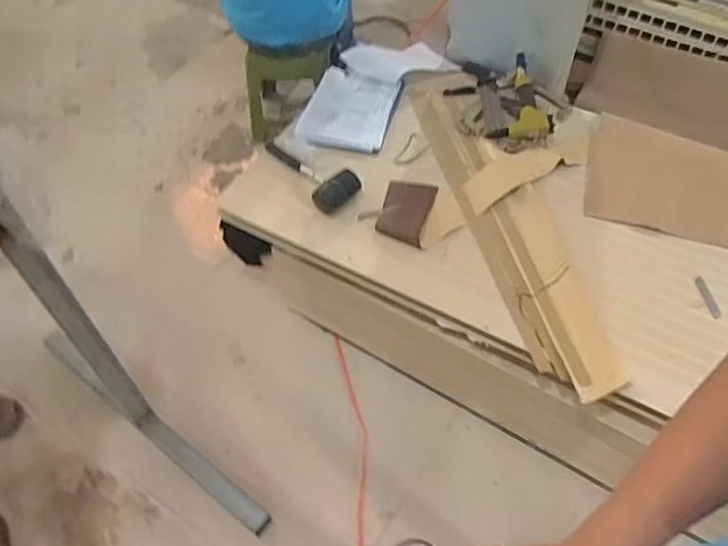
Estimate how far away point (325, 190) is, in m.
1.423
